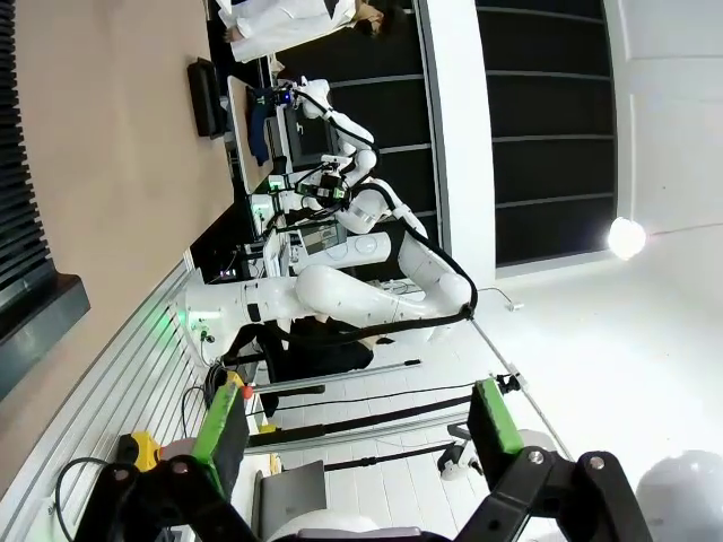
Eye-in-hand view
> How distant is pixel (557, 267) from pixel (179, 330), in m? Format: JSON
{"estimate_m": 5.81}
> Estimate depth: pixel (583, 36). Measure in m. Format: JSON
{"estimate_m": 4.47}
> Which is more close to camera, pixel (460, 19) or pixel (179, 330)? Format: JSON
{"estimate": "pixel (179, 330)"}
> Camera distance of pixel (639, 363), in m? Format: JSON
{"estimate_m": 3.43}
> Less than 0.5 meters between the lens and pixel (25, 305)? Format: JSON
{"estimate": true}
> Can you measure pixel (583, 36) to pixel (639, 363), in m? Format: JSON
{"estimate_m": 4.42}
